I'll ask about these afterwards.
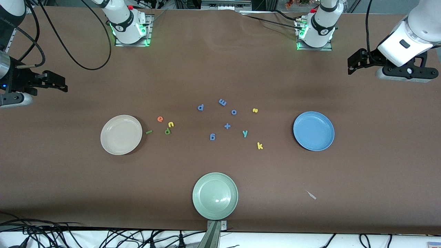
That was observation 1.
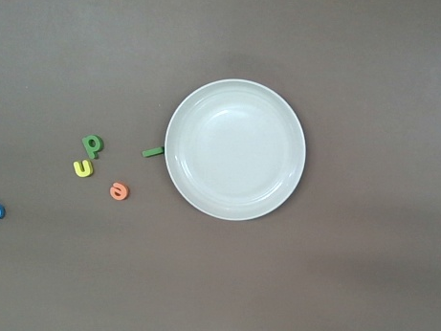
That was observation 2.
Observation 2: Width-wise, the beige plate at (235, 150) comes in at 19.8 cm.
